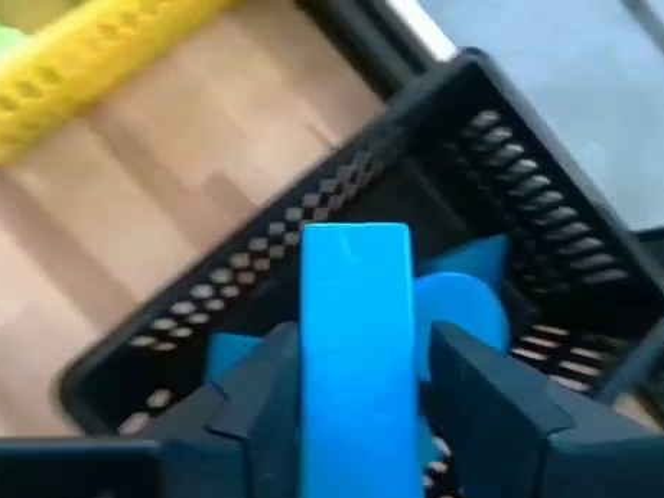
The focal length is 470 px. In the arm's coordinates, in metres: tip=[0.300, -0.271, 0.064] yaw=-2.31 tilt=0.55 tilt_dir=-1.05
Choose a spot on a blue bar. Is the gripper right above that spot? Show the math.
Blue bar: at (357, 289)
Where the gripper would land: (368, 341)
Error right in the image ≈ -0.006 m
Error up in the image ≈ 0.011 m
Image right, in the arm's axes = (cos(yaw), sin(yaw)) = (cos(-2.31), sin(-2.31)) = (-0.674, -0.739)
Image up, in the arm's axes = (-sin(yaw), cos(yaw)) = (0.739, -0.674)
Move = error right × image right + error up × image up = -0.006 × (-0.674, -0.739) + 0.011 × (0.739, -0.674) = (0.012, -0.003) m
Goal = tip + move = (0.300, -0.271) + (0.012, -0.003) = (0.312, -0.274) m
Distance to move = √(0.012² + (-0.003)²) = 0.012 m
Lined up (within 0.02 m)? 0.012 < 0.02, so yes
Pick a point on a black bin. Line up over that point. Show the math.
Black bin: at (547, 188)
Where the gripper would land: (368, 341)
Error right in the image ≈ 0.070 m
Error up in the image ≈ 0.051 m
Image right, in the arm's axes = (cos(yaw), sin(yaw)) = (cos(-2.31), sin(-2.31)) = (-0.674, -0.739)
Image up, in the arm's axes = (-sin(yaw), cos(yaw)) = (0.739, -0.674)
Move = error right × image right + error up × image up = 0.070 × (-0.674, -0.739) + 0.051 × (0.739, -0.674) = (-0.009, -0.086) m
Goal = tip + move = (0.300, -0.271) + (-0.009, -0.086) = (0.291, -0.357) m
Distance to move = √((-0.009)² + (-0.086)²) = 0.086 m
Lined up before moving (within 0.02 m)? 0.086 ≥ 0.02, so no
